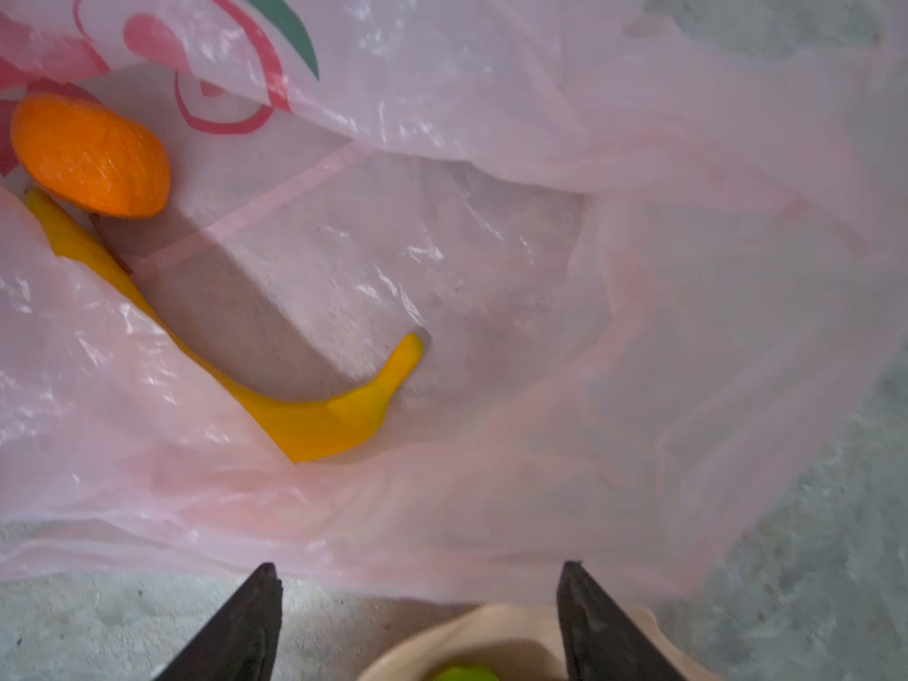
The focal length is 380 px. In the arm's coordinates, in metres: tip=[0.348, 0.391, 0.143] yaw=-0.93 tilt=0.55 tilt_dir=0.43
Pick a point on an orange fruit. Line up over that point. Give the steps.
Orange fruit: pixel (85, 152)
Spot straight below the gripper: (384, 476)
Error right in the image ~ -0.128 m
Error up in the image ~ 0.138 m
Image right, in the arm's axes = (cos(yaw), sin(yaw)) = (cos(-0.93), sin(-0.93)) = (0.598, -0.802)
Image up, in the arm's axes = (-sin(yaw), cos(yaw)) = (0.802, 0.598)
Move = error right * image right + error up * image up = -0.128 * (0.598, -0.802) + 0.138 * (0.802, 0.598) = (0.034, 0.185) m
Target = tip + move = (0.348, 0.391) + (0.034, 0.185) = (0.382, 0.576) m
Length of the move = sqrt(0.034**2 + 0.185**2) = 0.188 m
Lined up already (within 0.02 m)? 0.188 >= 0.02, so no
